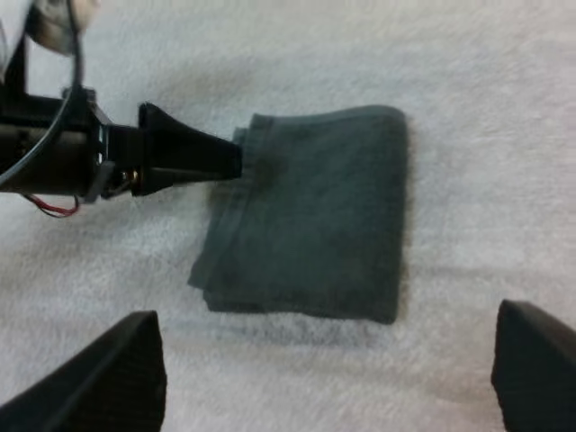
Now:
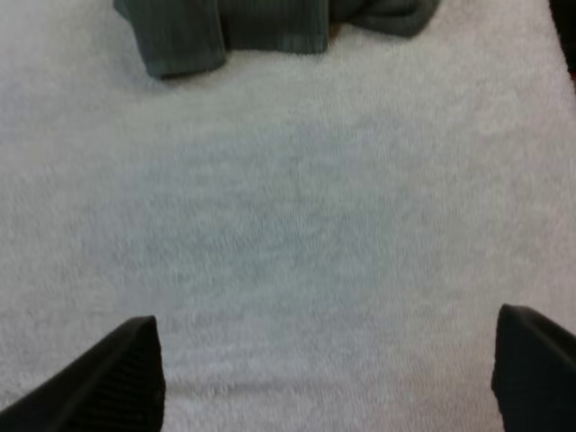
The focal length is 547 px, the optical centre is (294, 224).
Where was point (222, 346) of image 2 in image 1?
[425, 231]
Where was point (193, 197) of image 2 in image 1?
[395, 77]
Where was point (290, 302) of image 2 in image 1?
[503, 192]
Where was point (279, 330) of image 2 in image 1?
[490, 220]
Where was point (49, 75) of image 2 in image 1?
out of view
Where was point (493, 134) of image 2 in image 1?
out of view
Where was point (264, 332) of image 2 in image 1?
[472, 221]
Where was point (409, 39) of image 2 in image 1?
out of view
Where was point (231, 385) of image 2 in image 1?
[435, 270]
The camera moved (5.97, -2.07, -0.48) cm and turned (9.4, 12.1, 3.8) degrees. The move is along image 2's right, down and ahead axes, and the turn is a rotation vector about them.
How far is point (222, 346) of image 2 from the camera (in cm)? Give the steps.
Match in image 1: (425, 231)
Lens distortion: small
Without the rotation = (425, 231) rotated by (-9.4, -12.1, -3.8) degrees = (311, 316)
Disparity in x = 311 − 222 = 89 px
Pixels from centre = 311 − 294 = 17 px
Depth = (focal length × move right − pixels from centre × move ahead) / disparity = (547 × 5.97 − 17 × (-0.48)) / 89 = (3265.59 − (-8.16)) / 89 = 3273.75 / 89 = 36.8 cm
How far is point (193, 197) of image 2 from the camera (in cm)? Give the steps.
Match in image 1: (395, 77)
Lens distortion: small
Without the rotation = (395, 77) rotated by (-9.4, -12.1, -3.8) degrees = (270, 169)
Disparity in x = 270 − 193 = 77 px
Pixels from centre = 270 − 294 = -24 px
Depth = (focal length × move right − pixels from centre × move ahead) / disparity = (547 × 5.97 − (-24) × (-0.48)) / 77 = (3265.59 − 11.52) / 77 = 3254.07 / 77 = 42.3 cm
